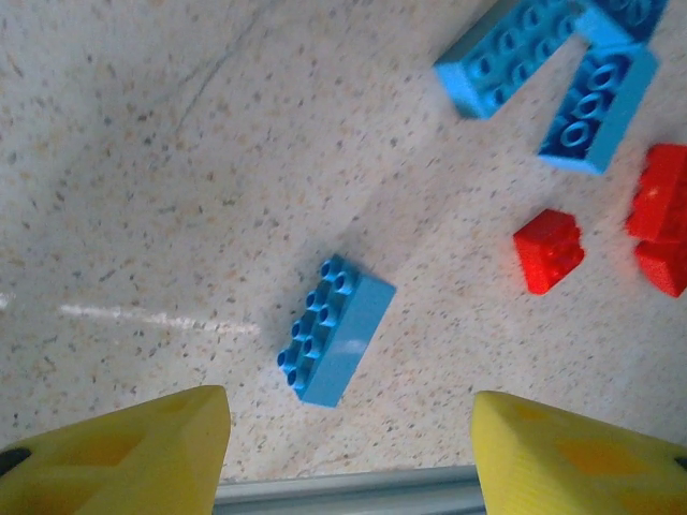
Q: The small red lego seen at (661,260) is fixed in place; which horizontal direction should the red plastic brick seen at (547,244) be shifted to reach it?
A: right
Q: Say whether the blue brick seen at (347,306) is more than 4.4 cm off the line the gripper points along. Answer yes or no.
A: no
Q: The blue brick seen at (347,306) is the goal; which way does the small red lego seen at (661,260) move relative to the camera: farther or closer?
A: closer
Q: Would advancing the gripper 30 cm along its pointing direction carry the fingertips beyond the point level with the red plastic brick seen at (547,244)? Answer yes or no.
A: yes
